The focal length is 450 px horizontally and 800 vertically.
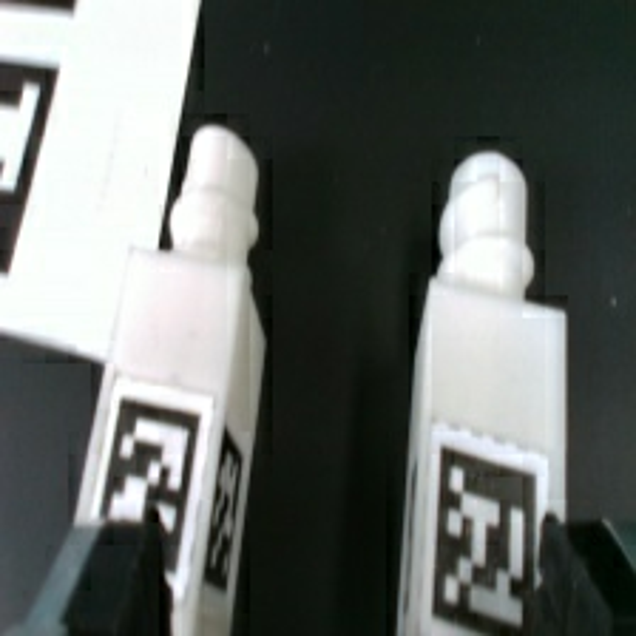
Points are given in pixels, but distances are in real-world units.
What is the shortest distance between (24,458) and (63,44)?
87 mm

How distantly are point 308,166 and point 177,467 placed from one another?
73 millimetres

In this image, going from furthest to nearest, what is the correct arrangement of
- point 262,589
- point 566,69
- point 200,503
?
point 566,69
point 262,589
point 200,503

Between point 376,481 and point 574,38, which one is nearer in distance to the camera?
point 376,481

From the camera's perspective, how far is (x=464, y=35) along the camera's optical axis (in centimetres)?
15.6

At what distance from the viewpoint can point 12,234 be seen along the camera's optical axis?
15.1 cm

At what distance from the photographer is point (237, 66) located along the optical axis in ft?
0.52

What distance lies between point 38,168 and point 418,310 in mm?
132

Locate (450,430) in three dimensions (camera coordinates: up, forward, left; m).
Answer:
(-0.015, 0.100, -0.028)

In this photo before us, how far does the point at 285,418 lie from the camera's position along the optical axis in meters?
0.13

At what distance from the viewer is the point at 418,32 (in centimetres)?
15.7

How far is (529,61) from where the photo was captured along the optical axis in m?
0.15

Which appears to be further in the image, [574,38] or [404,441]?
[574,38]

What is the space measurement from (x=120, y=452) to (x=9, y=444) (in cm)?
5.9

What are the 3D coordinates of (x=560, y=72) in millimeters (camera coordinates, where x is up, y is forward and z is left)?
(45, 151, -80)

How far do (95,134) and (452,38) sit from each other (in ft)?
0.41

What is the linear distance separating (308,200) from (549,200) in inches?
3.00

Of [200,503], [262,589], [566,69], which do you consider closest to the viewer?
[200,503]

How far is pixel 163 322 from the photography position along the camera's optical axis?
10.9 cm

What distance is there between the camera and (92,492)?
0.335ft

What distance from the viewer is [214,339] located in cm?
10.7

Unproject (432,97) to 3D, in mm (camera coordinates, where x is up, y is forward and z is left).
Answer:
(41, 152, -37)

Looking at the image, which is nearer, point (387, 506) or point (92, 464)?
point (92, 464)
